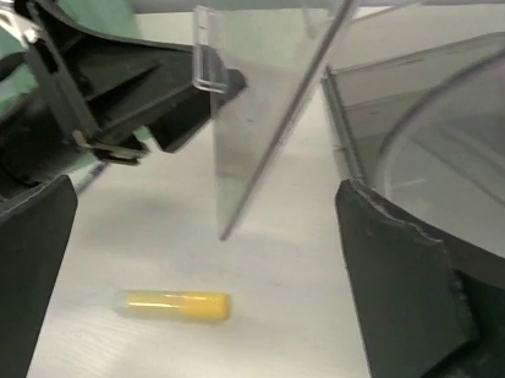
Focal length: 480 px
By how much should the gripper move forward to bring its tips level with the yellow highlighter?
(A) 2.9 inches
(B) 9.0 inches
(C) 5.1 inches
(A)
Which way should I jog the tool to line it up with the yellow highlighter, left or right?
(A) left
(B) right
(A)
